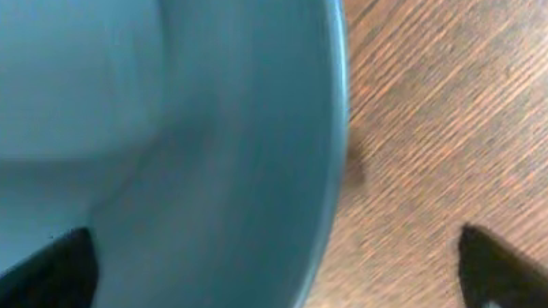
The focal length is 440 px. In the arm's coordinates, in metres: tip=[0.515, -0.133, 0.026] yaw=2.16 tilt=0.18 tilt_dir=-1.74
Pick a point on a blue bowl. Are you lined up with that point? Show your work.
Blue bowl: at (41, 10)
Where the gripper would land: (281, 183)
Gap right in the picture ≈ -0.063 m
Gap up in the picture ≈ 0.047 m
Picture right, in the arm's axes = (cos(yaw), sin(yaw)) = (cos(2.16), sin(2.16)) = (-0.556, 0.831)
Picture up, in the arm's axes = (-sin(yaw), cos(yaw)) = (-0.831, -0.556)
Move = gap right × picture right + gap up × picture up = -0.063 × (-0.556, 0.831) + 0.047 × (-0.831, -0.556) = (-0.004, -0.078) m
Target = tip + move = (0.515, -0.133) + (-0.004, -0.078) = (0.511, -0.211) m
Length of the move = √((-0.004)² + (-0.078)²) = 0.078 m
Lined up (within 0.02 m)? 0.078 ≥ 0.02, so no
